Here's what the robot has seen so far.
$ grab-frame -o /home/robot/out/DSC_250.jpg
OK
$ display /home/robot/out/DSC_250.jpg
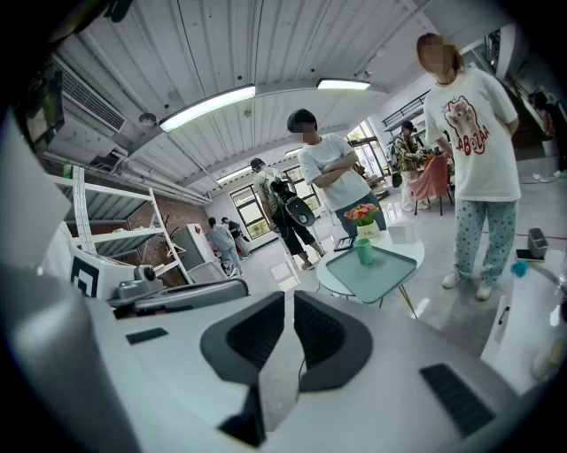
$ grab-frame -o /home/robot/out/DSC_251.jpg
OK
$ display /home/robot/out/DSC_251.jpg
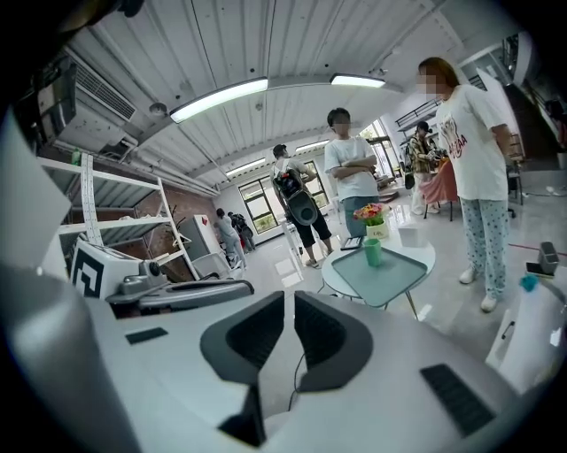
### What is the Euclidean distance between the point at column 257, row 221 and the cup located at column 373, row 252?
~13.7 feet.

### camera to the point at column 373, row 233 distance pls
~2.1 feet.

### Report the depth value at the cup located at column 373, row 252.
~1.4 feet.

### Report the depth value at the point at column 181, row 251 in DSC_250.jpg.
~5.6 feet.

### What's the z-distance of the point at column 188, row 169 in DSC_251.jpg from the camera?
~9.3 feet.

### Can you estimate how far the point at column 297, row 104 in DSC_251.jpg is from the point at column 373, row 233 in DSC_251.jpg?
~9.5 feet.

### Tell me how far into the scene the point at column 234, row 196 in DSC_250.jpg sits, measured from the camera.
~14.4 feet.

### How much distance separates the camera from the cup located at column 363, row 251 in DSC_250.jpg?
~1.6 feet.

